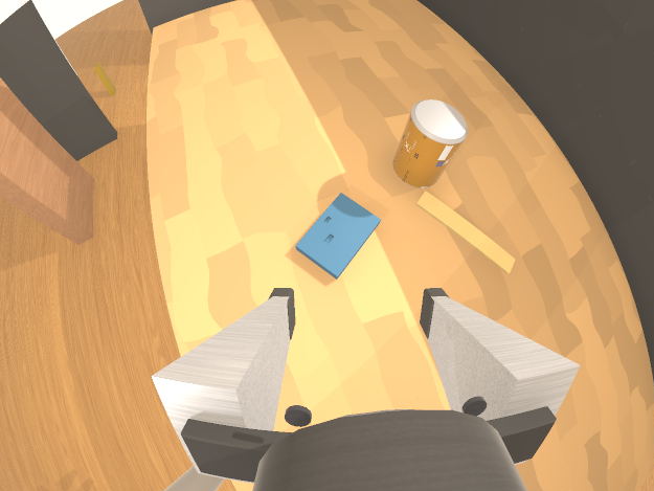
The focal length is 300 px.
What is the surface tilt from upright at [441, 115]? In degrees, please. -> 90 deg
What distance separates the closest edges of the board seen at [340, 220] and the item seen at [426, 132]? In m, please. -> 0.08 m
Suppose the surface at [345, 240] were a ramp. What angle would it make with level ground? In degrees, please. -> 0 deg
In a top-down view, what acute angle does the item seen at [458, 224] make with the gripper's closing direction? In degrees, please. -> 36 deg
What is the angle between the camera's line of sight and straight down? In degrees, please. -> 20 deg
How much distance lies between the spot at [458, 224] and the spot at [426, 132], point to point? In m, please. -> 0.14 m
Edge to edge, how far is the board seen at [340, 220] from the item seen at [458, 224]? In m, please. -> 0.06 m
